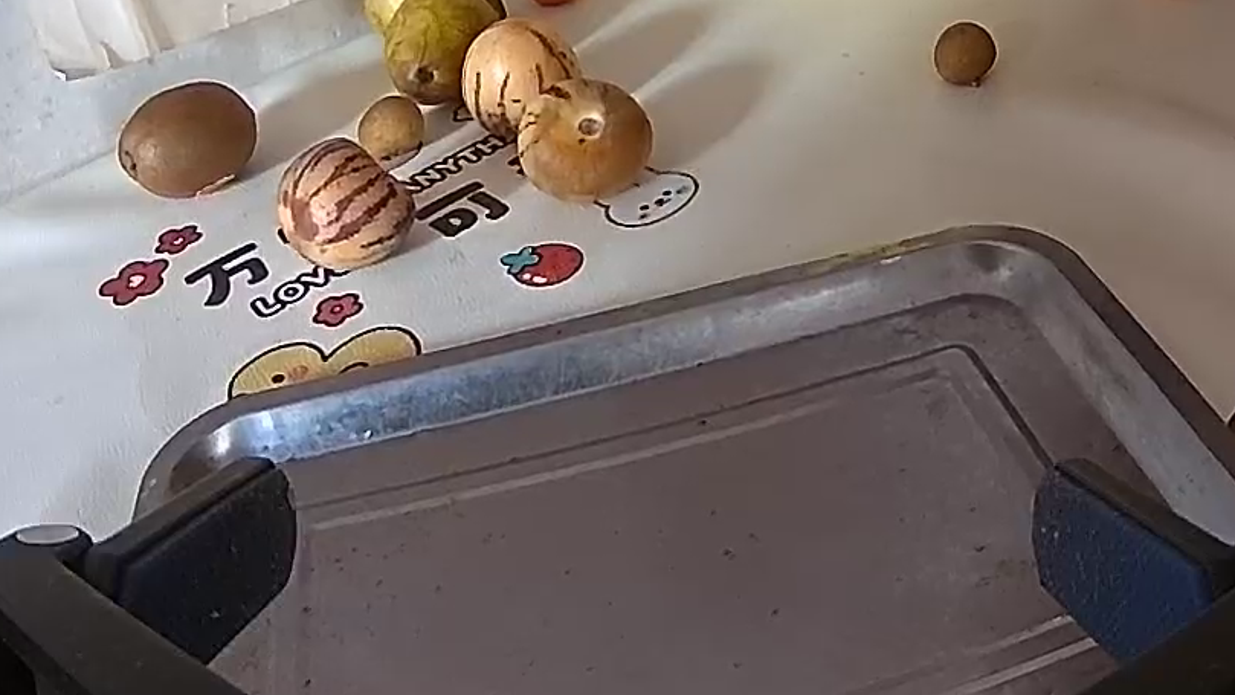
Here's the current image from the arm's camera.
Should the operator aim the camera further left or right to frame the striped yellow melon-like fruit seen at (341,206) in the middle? left
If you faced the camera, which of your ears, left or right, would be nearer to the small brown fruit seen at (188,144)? right
